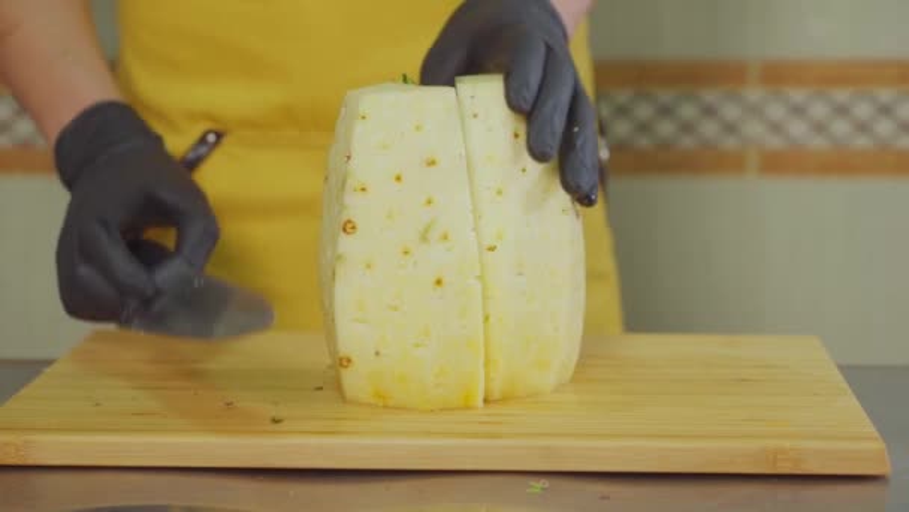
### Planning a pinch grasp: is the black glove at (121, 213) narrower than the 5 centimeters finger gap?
No.

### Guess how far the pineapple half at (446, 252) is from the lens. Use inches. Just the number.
42.2

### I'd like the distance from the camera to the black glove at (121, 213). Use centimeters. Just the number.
119.4

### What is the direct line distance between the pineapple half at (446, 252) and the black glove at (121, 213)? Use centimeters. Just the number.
22.0

